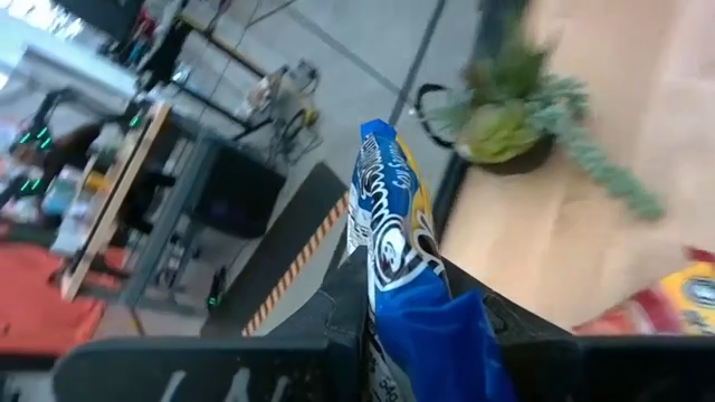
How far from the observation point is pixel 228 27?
3823mm

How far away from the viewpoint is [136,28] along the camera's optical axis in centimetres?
231.8

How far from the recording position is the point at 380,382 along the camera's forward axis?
0.070 meters

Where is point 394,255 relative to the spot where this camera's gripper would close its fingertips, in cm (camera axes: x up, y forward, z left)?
(0.8, -3.2, 0.3)

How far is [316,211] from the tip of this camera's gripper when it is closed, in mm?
1964

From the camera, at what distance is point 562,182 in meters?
0.349

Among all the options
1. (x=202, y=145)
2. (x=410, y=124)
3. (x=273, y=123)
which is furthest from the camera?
(x=273, y=123)

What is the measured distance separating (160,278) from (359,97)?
1.860 meters

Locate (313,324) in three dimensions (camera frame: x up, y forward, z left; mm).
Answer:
(-20, 61, 8)

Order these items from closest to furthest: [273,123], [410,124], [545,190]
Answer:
[545,190]
[410,124]
[273,123]

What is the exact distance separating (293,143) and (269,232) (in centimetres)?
67.8

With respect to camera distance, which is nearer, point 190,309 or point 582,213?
point 582,213

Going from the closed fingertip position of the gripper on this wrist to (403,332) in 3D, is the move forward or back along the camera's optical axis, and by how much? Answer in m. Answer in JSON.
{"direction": "back", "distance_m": 0.045}

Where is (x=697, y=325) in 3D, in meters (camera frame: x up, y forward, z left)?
(-0.075, 0.223, -0.209)

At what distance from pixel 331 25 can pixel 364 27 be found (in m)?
0.547

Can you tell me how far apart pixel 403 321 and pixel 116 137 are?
2859 mm

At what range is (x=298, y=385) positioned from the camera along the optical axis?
0.036m

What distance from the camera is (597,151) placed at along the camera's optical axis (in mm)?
316

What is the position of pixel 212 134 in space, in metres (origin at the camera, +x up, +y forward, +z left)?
(0.450, 2.317, 0.946)

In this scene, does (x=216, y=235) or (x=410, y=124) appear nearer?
(x=410, y=124)

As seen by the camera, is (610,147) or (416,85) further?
(416,85)

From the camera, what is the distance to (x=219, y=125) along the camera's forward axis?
292.1 centimetres

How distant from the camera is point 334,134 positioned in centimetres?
226.1

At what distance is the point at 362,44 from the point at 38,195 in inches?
92.81

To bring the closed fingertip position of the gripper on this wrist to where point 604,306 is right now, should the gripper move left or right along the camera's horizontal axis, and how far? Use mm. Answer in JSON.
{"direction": "right", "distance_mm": 185}

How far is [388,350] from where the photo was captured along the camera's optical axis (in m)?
0.068

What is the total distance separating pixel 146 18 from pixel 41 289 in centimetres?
259.9
